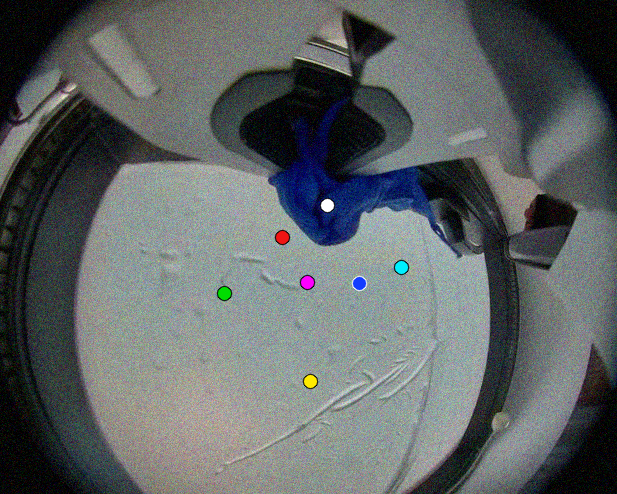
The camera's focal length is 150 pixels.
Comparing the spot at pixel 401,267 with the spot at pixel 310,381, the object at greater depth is the spot at pixel 401,267.
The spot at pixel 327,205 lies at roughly 9.7 centimeters from the camera.
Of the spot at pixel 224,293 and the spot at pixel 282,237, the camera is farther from the spot at pixel 282,237.
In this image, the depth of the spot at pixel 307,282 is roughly 10.9 centimeters.
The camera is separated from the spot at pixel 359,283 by 12.2 centimeters.
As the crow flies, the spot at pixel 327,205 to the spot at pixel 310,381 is 13.0 centimeters.
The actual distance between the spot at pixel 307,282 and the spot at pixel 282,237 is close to 3.9 centimeters.
